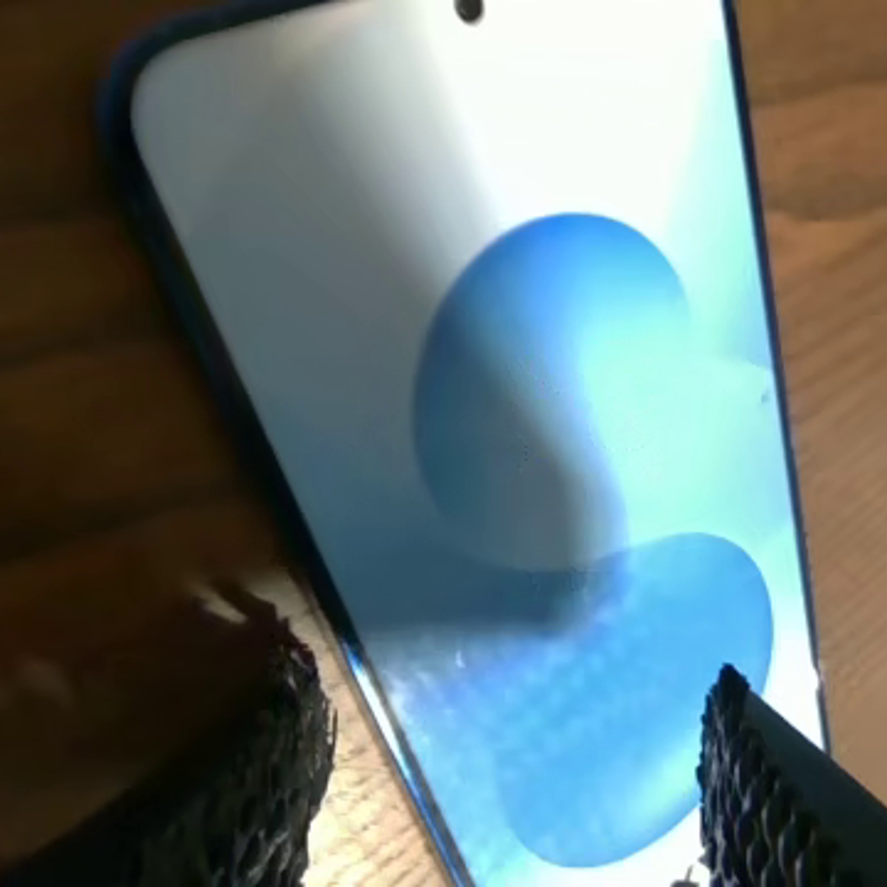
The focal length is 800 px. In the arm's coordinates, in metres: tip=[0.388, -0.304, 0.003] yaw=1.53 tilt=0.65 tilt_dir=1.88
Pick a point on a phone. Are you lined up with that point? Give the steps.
Phone: pixel (437, 181)
Where the gripper would land if it went straight down: (464, 695)
Offset right in the image ≈ -0.004 m
Offset up in the image ≈ 0.063 m
Image right, in the arm's axes = (cos(yaw), sin(yaw)) = (cos(1.53), sin(1.53)) = (0.041, 0.999)
Image up, in the arm's axes = (-sin(yaw), cos(yaw)) = (-0.999, 0.041)
Move = offset right * image right + offset up * image up = -0.004 * (0.041, 0.999) + 0.063 * (-0.999, 0.041) = (-0.063, -0.001) m
Target = tip + move = (0.388, -0.304) + (-0.063, -0.001) = (0.325, -0.305) m
Distance to move = sqrt((-0.063)^2 + (-0.001)^2) = 0.063 m
Lined up (within 0.02 m)? 0.063 >= 0.02, so no
